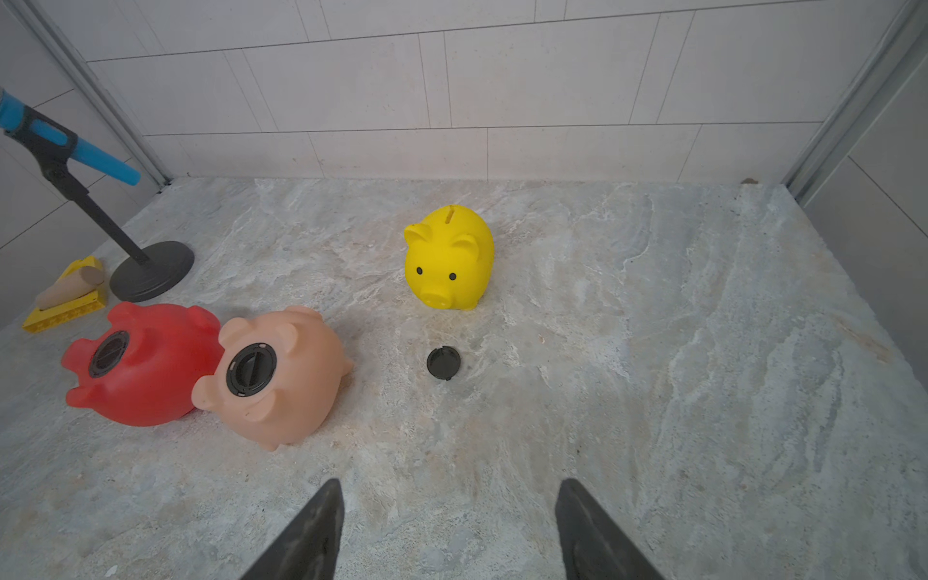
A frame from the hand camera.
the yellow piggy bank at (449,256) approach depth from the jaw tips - 25.7 cm
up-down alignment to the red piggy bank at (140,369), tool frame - 8.8 cm down
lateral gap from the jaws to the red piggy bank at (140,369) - 27.9 cm left
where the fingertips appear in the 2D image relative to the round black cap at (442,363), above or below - below
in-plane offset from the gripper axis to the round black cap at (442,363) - 0.9 cm left, 12.3 cm down
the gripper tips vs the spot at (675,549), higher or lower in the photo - higher
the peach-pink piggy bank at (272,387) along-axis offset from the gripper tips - 14.4 cm
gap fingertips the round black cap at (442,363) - 26.1 cm
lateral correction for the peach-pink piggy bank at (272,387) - left
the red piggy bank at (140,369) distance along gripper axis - 17.3 cm
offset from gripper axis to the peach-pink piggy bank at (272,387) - 14.4 cm left, 8.3 cm down
